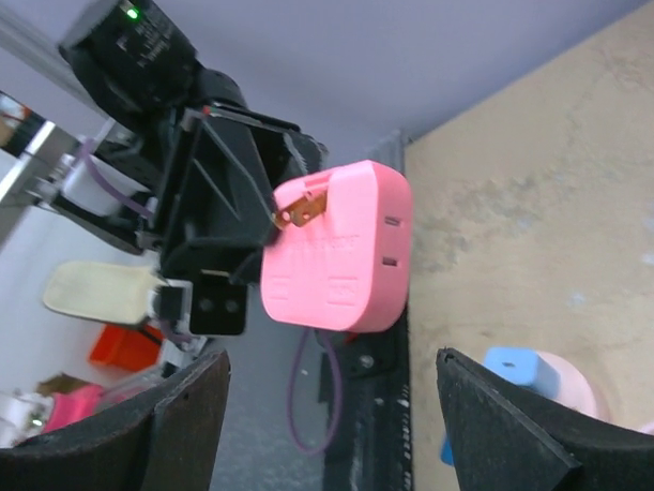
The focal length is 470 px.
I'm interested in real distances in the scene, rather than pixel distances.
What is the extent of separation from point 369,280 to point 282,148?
11.5cm

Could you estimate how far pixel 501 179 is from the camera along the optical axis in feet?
1.768

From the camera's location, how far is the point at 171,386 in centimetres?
9.3

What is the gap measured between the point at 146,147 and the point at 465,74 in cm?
48.7

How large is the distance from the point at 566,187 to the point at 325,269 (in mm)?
399

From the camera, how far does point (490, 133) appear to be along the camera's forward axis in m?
0.590

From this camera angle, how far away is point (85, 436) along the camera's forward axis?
0.062 meters

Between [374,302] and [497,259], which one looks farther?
[497,259]

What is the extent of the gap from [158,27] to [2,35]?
1.633 ft

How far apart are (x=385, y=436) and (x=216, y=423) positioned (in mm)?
388

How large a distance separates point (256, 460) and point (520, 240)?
0.419m

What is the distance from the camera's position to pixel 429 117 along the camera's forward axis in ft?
2.333

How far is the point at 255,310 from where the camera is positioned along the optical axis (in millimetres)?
772

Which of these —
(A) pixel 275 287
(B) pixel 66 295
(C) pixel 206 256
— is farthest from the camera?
(B) pixel 66 295

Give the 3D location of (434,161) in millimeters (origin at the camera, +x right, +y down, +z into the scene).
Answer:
(149, -117, 645)

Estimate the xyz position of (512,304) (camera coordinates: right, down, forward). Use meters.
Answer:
(0.182, 0.058, 0.450)

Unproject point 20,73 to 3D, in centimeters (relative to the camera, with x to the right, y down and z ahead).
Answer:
(-43.0, -24.2, 66.2)

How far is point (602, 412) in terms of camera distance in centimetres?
7.2

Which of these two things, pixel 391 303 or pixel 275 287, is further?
pixel 275 287

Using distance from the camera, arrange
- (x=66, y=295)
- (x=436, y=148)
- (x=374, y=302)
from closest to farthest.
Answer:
(x=374, y=302), (x=436, y=148), (x=66, y=295)

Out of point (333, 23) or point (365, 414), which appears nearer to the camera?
point (365, 414)

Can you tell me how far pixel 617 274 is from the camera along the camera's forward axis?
1.285ft

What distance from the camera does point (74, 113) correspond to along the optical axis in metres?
0.708
